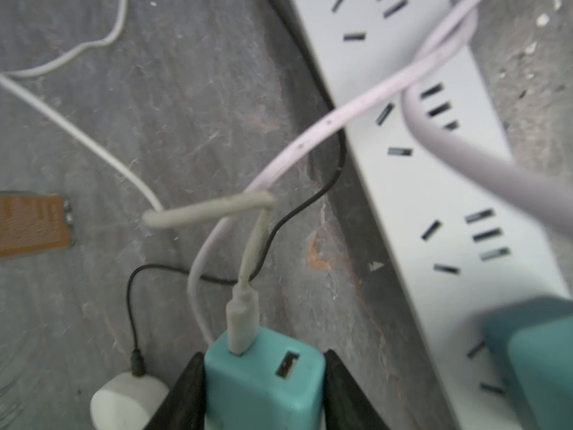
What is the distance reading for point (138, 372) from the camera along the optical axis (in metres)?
0.17

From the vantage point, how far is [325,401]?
0.272 ft

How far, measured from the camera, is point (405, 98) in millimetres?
88

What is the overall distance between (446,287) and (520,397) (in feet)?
0.11

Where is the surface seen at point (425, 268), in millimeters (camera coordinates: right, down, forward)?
(50, 18, 93)

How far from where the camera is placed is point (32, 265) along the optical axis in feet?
0.65

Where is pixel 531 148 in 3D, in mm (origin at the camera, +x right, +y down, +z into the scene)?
(98, -25, 108)

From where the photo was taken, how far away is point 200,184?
0.479 ft

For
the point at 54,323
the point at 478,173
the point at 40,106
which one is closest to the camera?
the point at 478,173

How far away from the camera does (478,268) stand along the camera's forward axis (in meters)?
0.09

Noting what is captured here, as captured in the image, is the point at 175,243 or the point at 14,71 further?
the point at 14,71

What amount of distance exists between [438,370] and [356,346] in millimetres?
44

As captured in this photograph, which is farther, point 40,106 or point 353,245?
point 40,106

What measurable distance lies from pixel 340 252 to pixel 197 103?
4.53 inches

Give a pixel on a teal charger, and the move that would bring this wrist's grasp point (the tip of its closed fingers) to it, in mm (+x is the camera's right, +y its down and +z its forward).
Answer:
[265, 387], offset (3, -5, -26)

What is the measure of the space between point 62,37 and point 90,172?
0.09 m

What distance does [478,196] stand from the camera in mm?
87

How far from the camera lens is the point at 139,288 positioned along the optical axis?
167mm
